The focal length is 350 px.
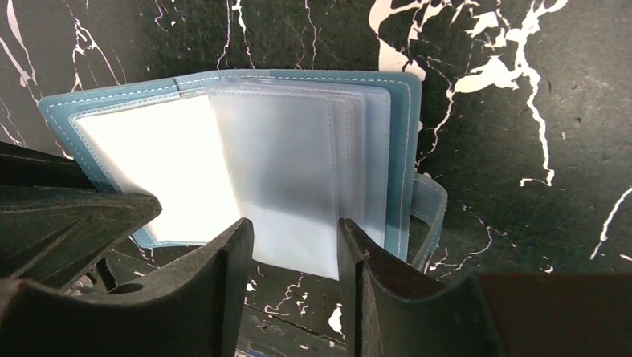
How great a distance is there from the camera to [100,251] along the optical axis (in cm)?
16.9

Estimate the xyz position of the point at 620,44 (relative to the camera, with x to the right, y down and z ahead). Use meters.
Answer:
(0.086, -0.038, 0.100)

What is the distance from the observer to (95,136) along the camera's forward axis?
15.0 cm

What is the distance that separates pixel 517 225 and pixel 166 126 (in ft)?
0.505

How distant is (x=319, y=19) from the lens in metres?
0.124

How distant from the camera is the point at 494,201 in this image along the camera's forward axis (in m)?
0.139

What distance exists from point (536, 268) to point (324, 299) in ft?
0.383

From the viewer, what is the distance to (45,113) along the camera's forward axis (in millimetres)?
144

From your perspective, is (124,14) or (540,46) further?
(124,14)

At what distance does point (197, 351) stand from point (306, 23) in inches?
4.32

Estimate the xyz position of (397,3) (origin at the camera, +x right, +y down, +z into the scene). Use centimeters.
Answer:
(2.6, -5.7, 11.3)

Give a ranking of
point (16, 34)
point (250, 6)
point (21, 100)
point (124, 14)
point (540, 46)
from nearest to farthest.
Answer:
point (540, 46), point (250, 6), point (124, 14), point (16, 34), point (21, 100)

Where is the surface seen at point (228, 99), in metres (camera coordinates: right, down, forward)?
(-0.036, -0.032, 0.141)

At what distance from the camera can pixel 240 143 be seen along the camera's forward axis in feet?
0.495

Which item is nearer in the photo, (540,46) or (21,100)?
(540,46)

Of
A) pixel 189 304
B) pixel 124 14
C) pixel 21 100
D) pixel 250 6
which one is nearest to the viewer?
pixel 189 304

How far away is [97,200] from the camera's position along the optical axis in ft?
0.512

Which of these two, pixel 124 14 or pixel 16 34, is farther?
pixel 16 34

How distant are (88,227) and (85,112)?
5.4cm

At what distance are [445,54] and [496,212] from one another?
6.8 centimetres

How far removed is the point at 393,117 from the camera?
12.9 centimetres

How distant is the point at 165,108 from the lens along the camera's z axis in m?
0.148

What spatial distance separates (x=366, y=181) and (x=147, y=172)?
10.6 centimetres
